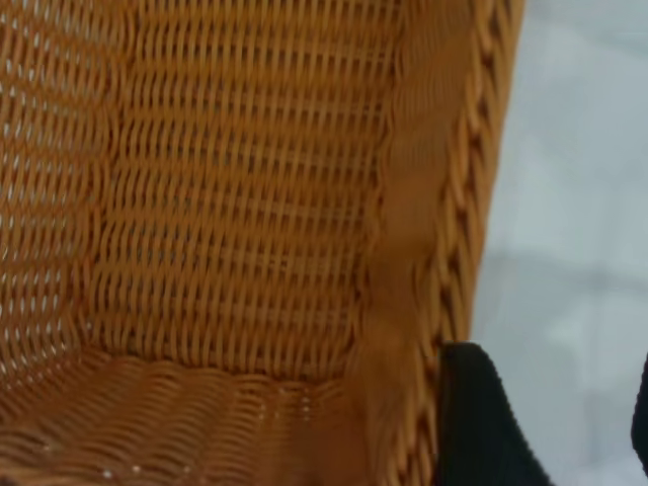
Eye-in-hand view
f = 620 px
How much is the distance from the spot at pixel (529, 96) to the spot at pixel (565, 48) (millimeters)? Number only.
28
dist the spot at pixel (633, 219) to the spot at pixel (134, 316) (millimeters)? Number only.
241
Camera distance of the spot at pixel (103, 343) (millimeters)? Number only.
284
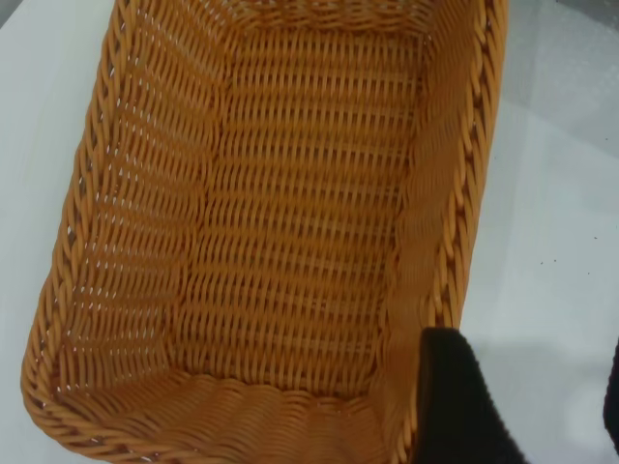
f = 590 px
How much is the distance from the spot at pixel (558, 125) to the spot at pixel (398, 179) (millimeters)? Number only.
108
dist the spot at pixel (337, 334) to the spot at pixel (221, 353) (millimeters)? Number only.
71
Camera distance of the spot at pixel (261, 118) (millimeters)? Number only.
376
